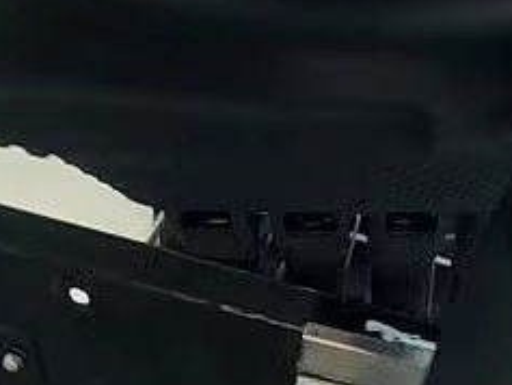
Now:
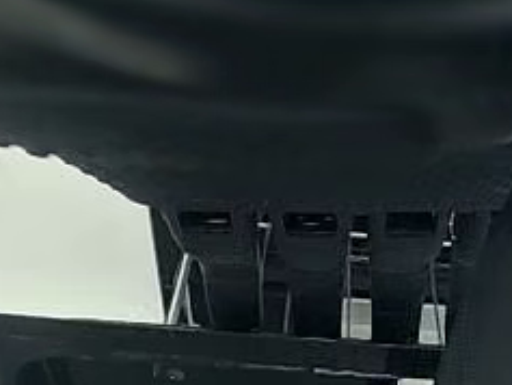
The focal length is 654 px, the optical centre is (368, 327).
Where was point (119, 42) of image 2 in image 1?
on the gripper
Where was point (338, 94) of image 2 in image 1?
on the gripper
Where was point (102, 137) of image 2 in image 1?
on the gripper
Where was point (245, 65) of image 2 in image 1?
on the gripper
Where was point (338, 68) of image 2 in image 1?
on the gripper
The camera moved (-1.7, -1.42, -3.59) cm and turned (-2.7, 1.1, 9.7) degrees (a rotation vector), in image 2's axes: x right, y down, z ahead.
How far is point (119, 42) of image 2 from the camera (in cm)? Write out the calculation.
In image 1: it moves with the camera, so can't triangulate
Depth by eye: about 4.9 cm
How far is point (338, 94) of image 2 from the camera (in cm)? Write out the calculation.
In image 1: it moves with the camera, so can't triangulate
Depth by eye: about 5.3 cm
